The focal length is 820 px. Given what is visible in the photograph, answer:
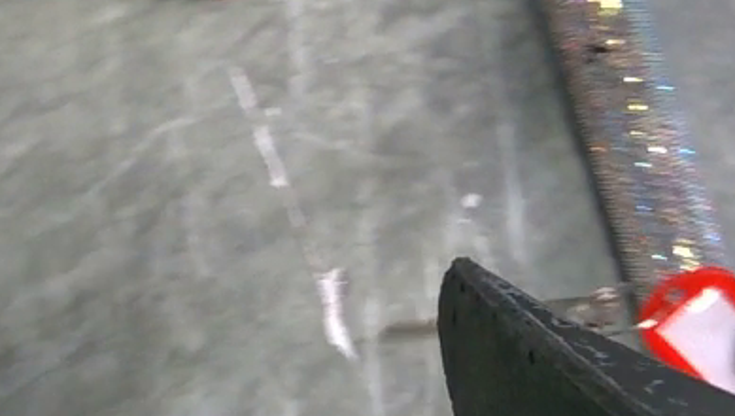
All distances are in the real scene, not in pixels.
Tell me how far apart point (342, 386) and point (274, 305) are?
1.47 inches

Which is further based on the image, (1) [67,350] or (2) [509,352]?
(1) [67,350]

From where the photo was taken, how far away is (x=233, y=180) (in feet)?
0.883

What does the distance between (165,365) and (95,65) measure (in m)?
0.095

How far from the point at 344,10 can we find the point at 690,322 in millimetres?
189

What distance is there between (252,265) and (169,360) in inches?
1.69

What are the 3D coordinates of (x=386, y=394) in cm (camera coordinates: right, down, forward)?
(0.5, 6.5, 29.3)

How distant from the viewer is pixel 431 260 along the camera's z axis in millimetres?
320

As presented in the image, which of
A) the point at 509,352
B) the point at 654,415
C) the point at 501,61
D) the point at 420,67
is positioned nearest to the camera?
the point at 654,415

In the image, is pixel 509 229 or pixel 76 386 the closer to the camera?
pixel 76 386

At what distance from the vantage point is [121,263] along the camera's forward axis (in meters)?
0.238

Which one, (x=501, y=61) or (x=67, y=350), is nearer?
(x=67, y=350)

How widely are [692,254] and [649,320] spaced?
211mm

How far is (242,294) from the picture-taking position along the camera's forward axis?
0.264 metres

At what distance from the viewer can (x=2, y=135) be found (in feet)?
0.729

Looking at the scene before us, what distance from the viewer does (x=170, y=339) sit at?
244mm

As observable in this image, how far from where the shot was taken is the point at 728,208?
462 mm

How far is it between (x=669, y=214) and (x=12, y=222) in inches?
10.66

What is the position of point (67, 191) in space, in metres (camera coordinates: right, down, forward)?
(-0.089, -0.005, 0.232)

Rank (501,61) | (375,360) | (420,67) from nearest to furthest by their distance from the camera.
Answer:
1. (375,360)
2. (420,67)
3. (501,61)

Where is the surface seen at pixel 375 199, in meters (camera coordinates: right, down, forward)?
(0.002, -0.003, 0.307)

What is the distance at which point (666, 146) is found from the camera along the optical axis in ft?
1.205

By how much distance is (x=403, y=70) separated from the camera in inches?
13.01
